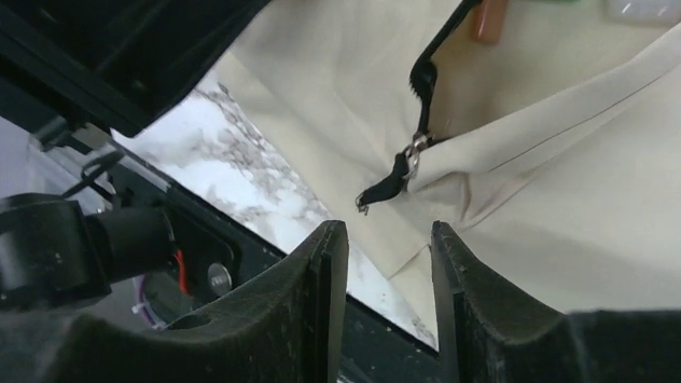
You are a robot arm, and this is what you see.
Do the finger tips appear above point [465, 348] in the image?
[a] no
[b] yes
b
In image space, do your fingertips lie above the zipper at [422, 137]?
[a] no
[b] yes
a
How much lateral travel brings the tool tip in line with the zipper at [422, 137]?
Right: 0.013 metres
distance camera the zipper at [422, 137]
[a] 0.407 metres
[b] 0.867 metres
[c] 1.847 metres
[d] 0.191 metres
d
